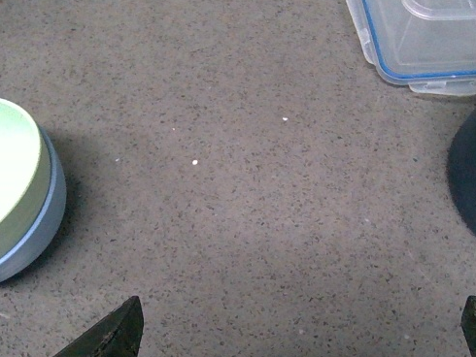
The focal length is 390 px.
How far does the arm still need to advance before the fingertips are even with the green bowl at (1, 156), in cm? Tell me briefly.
Approx. 19.3 cm.
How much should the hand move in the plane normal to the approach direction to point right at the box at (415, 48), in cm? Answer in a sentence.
It's 11.2 cm right and 3.4 cm up.
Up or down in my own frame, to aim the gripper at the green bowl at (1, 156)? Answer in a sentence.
It's down in the gripper's frame.
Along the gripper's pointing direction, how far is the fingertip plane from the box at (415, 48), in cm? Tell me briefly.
26.0 cm along the approach axis.
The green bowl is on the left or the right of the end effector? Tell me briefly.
Should be left.
